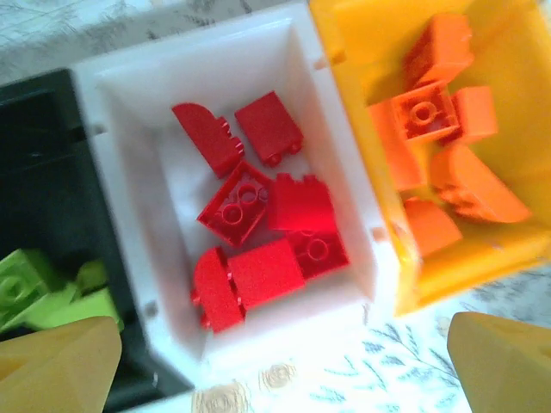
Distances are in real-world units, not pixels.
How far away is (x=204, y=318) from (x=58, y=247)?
11.5 centimetres

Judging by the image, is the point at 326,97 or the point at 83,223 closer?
the point at 326,97

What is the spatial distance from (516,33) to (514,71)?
2.0 centimetres

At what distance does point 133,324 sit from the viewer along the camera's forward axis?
0.15 meters

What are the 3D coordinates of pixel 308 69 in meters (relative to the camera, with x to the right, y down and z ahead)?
(0.015, -0.069, 0.168)

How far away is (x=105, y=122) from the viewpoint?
157 millimetres

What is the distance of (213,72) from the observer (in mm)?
184

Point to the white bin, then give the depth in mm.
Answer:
[116,185], 155 mm

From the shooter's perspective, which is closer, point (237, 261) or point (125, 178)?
point (125, 178)

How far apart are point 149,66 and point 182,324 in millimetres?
129

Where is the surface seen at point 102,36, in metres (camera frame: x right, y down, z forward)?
(-0.129, -0.125, 0.243)

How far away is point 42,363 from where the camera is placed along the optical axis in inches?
2.62

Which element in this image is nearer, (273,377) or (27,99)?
(27,99)

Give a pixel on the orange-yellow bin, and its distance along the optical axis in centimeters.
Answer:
(362, 52), 21.3 centimeters

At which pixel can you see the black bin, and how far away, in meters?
(39, 172), 0.225 meters

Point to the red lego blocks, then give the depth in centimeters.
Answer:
(256, 217), 20.9 centimeters

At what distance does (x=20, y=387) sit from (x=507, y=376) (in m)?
0.10

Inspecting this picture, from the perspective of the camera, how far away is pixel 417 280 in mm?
168

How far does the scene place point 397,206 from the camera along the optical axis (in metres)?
0.16

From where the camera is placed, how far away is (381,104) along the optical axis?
0.738 ft

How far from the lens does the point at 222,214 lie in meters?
0.21
